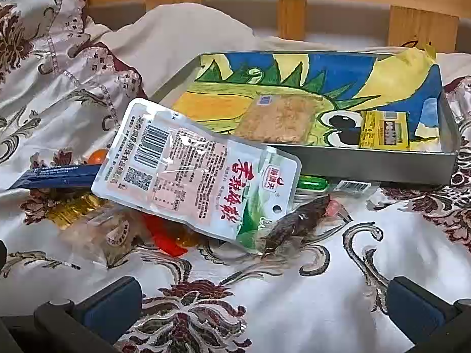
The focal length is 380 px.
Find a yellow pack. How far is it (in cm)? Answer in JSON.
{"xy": [387, 128], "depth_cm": 38.3}
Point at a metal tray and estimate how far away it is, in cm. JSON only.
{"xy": [366, 169], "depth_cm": 33.6}
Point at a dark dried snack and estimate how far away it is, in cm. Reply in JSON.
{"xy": [295, 224], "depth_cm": 29.0}
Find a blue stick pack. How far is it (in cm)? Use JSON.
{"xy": [56, 175], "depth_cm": 33.3}
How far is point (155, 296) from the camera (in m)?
0.23
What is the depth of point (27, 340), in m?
0.07
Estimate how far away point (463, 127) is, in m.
0.40
